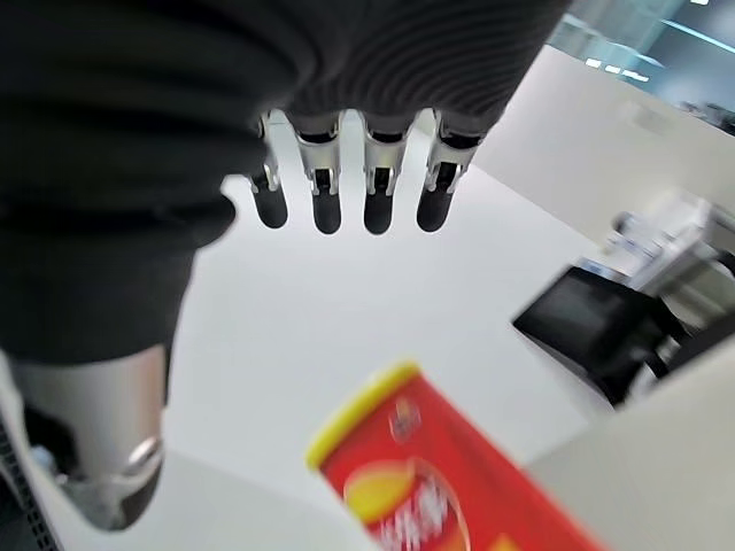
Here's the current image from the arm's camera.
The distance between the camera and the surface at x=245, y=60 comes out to 0.050 m.
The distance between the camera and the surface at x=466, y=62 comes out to 0.074 m.
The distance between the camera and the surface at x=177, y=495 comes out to 0.706 m.
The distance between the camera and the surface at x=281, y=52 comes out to 0.054 m.
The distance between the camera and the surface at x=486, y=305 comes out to 1.448 m.
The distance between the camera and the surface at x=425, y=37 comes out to 0.069 m.
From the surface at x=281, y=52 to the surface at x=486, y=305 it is 1.503 m.
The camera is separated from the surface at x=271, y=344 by 1.005 m.
